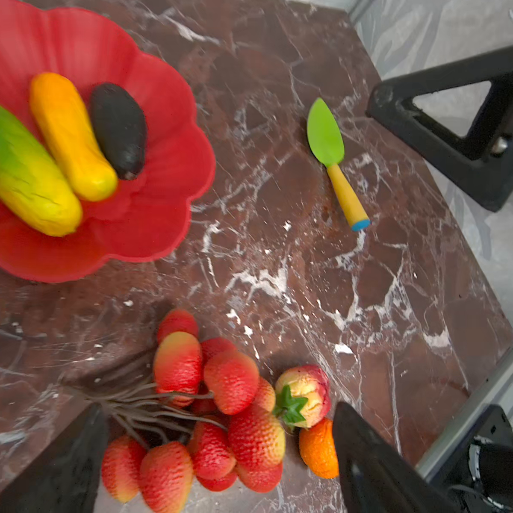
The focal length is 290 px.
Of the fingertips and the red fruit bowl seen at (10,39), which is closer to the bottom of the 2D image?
The fingertips.

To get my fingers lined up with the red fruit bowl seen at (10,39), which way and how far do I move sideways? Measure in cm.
Left: 18.6 centimetres.

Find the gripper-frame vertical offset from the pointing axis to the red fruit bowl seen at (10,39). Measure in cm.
Up: 13.4 centimetres.

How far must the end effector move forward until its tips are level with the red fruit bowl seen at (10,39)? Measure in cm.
25.7 centimetres.

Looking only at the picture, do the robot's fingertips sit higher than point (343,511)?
Yes.

